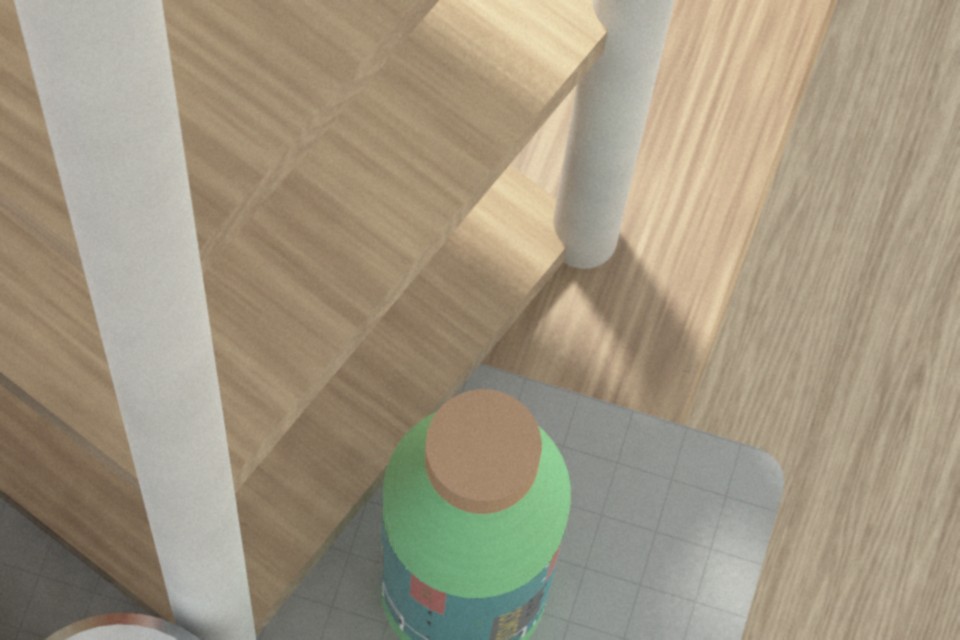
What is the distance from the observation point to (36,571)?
923mm

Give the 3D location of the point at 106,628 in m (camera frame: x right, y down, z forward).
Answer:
(-0.098, 0.081, 0.794)

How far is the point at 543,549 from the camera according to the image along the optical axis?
816 mm

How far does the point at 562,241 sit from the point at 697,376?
0.060m

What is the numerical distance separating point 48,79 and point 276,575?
466 mm

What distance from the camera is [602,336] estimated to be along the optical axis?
3.130 ft

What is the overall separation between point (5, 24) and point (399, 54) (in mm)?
197

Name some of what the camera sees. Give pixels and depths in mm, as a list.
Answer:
- bottle [472, 522]: 794 mm

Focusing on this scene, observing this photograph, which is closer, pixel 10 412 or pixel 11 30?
pixel 11 30

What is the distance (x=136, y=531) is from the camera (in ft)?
2.995

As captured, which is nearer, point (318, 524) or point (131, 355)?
point (131, 355)

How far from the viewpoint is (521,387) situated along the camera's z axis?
3.108ft

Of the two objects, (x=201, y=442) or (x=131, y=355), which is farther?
(x=201, y=442)

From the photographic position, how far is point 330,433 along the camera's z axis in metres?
0.925

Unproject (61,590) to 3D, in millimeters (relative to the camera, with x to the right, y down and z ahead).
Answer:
(-128, 82, 921)

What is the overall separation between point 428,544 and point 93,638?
0.302ft

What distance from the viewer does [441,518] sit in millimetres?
798

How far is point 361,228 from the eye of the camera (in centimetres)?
76.9
